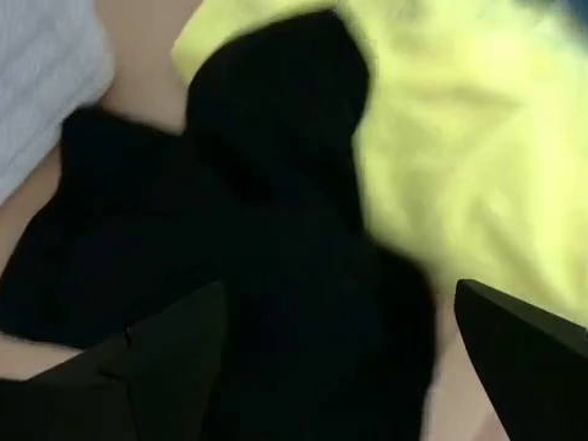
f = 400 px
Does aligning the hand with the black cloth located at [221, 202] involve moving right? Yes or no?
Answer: no
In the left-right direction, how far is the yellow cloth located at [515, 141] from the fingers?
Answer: right: 3.1 inches
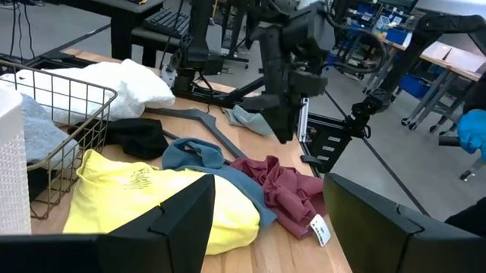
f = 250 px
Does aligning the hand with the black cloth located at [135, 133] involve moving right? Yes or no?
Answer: no
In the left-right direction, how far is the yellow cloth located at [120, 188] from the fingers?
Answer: left: 7.6 inches
